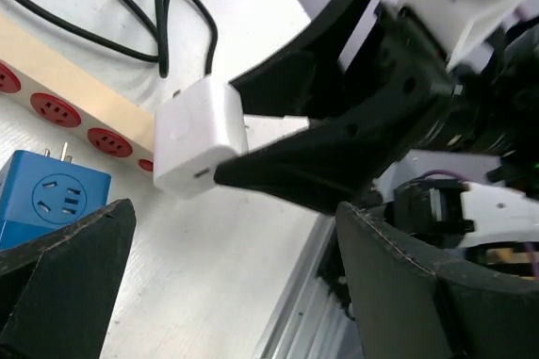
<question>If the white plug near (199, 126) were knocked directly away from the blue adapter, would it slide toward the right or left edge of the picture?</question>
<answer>right</answer>
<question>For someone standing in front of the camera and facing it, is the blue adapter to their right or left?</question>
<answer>right</answer>
